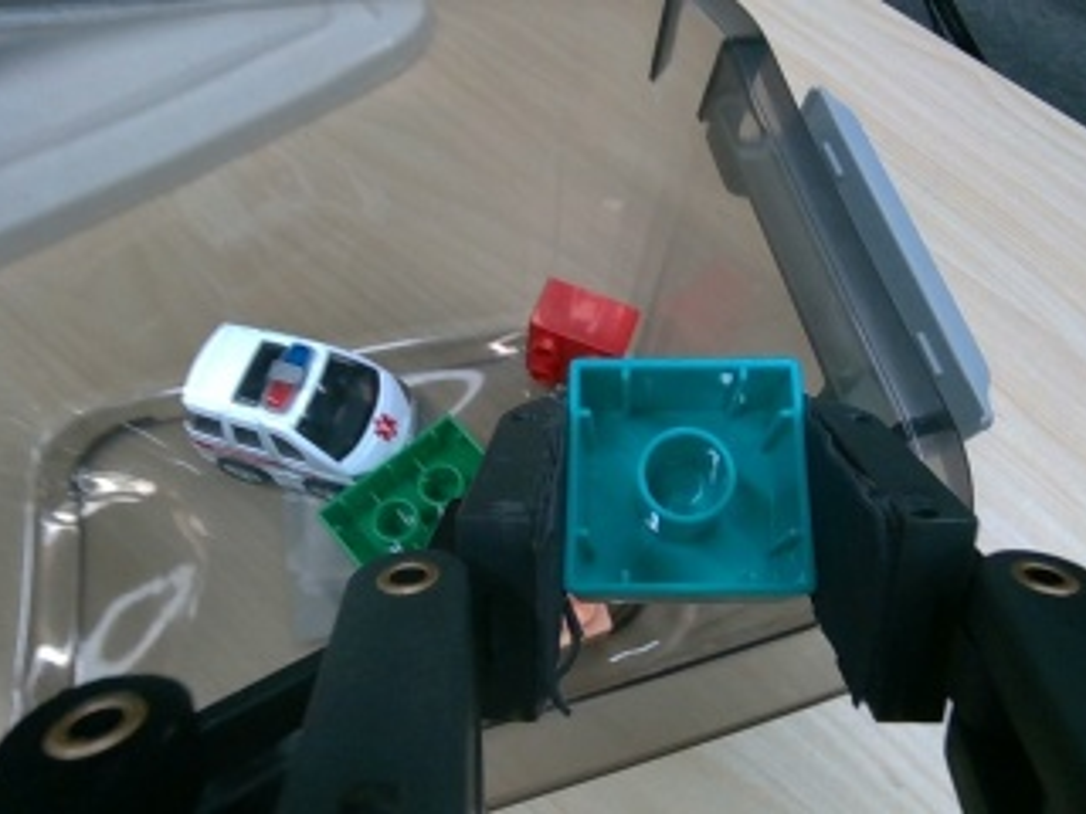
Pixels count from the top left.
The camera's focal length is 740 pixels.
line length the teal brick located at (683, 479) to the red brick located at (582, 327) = 6 inches
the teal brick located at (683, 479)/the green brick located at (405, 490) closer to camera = the teal brick
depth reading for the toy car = 8 inches
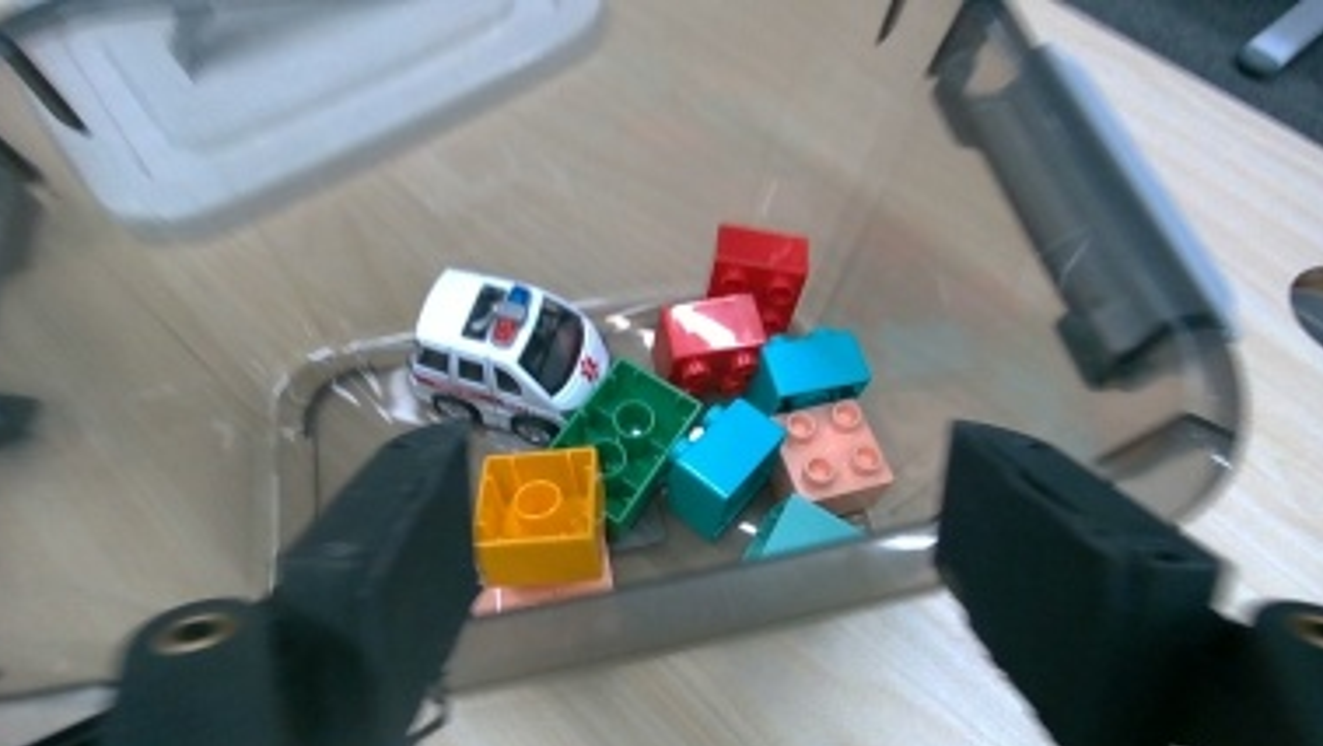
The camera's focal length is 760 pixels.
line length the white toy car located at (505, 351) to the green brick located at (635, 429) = 2 inches
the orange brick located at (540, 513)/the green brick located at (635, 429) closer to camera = the orange brick
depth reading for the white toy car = 9 inches
